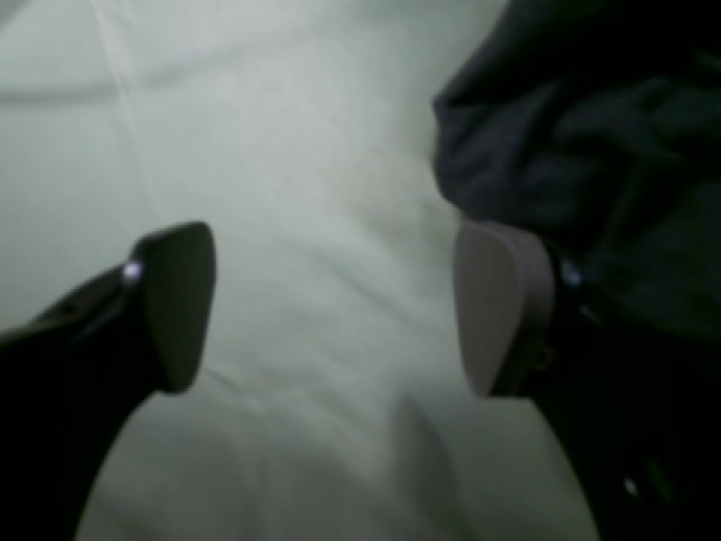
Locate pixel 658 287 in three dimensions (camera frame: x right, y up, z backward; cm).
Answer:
(11.9, -0.7, -16.9)

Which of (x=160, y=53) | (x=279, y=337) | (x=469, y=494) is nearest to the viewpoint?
(x=469, y=494)

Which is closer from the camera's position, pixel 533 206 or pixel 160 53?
pixel 533 206

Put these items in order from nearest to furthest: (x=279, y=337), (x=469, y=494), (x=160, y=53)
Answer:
1. (x=469, y=494)
2. (x=279, y=337)
3. (x=160, y=53)

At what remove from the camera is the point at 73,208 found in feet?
0.969

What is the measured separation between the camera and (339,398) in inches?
8.10

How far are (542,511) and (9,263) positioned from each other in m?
0.397

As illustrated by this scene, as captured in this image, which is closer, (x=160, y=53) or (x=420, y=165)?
(x=420, y=165)

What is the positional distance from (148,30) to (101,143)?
9.1cm

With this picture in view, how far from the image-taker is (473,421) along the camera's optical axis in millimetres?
184

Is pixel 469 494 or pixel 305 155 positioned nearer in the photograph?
pixel 469 494

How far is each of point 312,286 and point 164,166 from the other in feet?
0.466

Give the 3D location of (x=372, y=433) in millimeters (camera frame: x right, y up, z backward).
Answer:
(5, -79, -198)

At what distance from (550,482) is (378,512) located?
7.8 cm

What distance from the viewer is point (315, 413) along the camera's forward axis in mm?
209

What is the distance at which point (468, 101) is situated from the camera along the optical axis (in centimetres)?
20.4

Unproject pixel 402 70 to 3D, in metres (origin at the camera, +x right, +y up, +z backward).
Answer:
(0.022, 0.106, -0.219)

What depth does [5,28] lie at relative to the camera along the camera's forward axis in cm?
36.0

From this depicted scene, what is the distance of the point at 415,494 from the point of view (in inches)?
7.39

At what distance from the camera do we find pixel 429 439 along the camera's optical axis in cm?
18.9

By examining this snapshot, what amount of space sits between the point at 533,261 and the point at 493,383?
27mm

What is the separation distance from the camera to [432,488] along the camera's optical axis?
186mm
